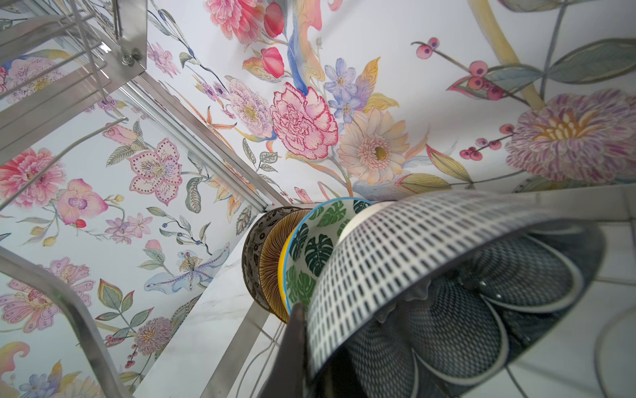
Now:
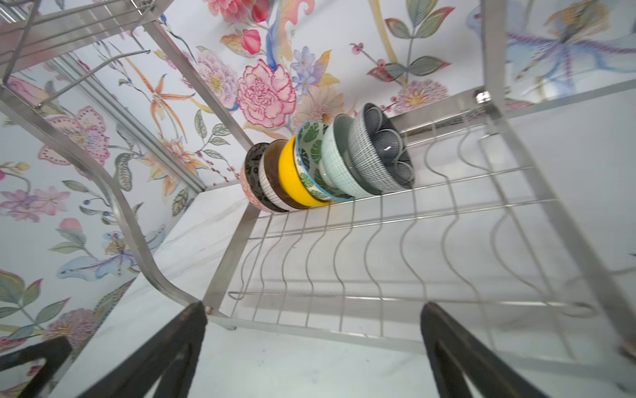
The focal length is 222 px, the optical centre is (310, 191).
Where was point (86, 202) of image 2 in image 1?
[165, 225]
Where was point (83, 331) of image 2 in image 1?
[163, 337]
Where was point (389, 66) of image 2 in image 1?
[497, 71]
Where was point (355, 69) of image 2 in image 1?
[424, 84]
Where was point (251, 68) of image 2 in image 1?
[280, 94]
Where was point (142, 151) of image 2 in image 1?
[209, 174]
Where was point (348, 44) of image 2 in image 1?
[409, 44]
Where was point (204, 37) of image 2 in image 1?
[228, 65]
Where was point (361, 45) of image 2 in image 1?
[433, 42]
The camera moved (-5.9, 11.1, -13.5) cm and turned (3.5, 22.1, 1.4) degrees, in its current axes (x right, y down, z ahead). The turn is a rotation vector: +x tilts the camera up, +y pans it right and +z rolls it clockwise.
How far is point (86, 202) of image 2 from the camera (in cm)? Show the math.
Same point in image 1: (165, 225)
Lens distortion: small
With the camera's turn undone = (165, 225) rotated by (-3.5, -22.1, -1.4) degrees = (-13, 266)
Shift in x = -13 - 86 = -99 px
Pixels from centre = -13 - 310 = -323 px
Depth = (focal length * move right - pixels from centre * move ahead) / shift = (222 * (-5.9) - (-323) * (-13.5)) / (-99) = (-1309.8 - 4360.5) / (-99) = -5670.3 / (-99) = 57.3 cm
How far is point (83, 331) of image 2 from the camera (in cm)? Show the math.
Same point in image 1: (163, 337)
Lens distortion: small, but non-square pixels can throw off triangulation
Depth ≈ 53.8 cm
